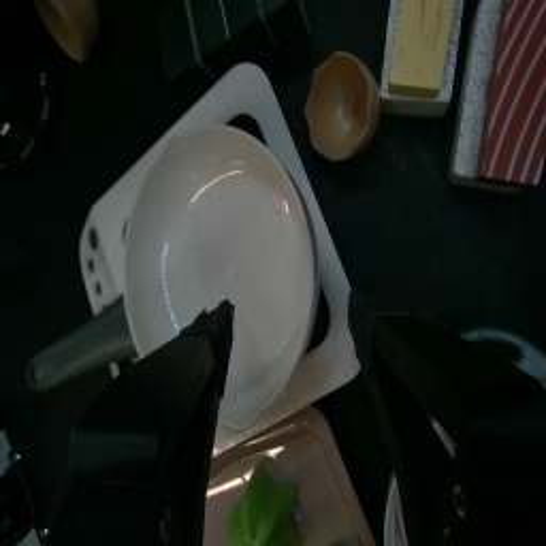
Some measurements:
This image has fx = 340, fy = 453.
What is the depth value of the pan at pixel (225,267)?
Roughly 7.9 inches
How far is pixel (175,67) from where the picture was taken?
Roughly 8.5 inches
Let me know the depth of pixel (453,414).
Roughly 3.0 inches
What's the spatial distance between pixel (259,210) and pixel (325,99)?
Roughly 2.6 inches
Find the depth of pixel (367,363).
Roughly 5.0 inches
How far does pixel (372,37) lie from the point of view of this shot?
Roughly 8.2 inches
At what distance from the camera does pixel (325,99) appear?
Roughly 7.9 inches
